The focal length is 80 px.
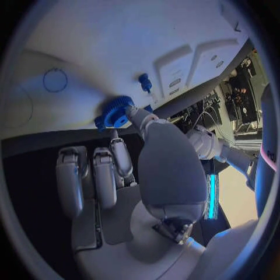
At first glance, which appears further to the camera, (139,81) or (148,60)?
(139,81)

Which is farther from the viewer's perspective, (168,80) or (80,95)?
(168,80)

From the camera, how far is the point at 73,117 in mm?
97

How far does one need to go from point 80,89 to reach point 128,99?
72mm

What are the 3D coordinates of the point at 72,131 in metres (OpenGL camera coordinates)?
(-0.138, 0.015, -0.131)

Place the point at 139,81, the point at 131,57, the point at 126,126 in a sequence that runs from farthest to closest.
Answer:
the point at 126,126
the point at 139,81
the point at 131,57

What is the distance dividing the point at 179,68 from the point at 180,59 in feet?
0.061

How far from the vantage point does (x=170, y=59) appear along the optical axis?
0.072 meters

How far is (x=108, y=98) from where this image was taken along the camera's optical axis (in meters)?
0.106

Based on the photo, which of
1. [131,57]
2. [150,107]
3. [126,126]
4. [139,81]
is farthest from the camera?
[126,126]

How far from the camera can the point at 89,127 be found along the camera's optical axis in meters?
0.152

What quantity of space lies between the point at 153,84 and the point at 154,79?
1.5 cm

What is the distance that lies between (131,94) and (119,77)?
0.044 metres

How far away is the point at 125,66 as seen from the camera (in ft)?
0.224

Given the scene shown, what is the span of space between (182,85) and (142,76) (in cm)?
11.4

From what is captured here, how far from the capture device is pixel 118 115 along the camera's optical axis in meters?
0.123

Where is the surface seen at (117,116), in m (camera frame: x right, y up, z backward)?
(-0.034, 0.031, -0.124)

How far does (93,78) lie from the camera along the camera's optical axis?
0.207ft

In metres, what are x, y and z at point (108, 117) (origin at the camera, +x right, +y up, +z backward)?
(-0.048, 0.030, -0.122)

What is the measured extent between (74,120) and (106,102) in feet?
0.194

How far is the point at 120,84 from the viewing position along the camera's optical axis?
9.3 cm

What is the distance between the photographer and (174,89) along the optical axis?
0.149 m

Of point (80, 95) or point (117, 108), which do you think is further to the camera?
point (117, 108)
